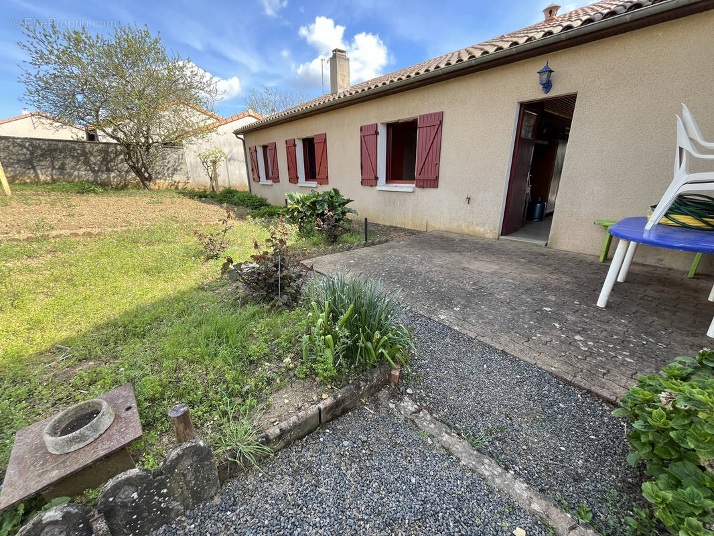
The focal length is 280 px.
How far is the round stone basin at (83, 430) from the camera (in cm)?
113.3
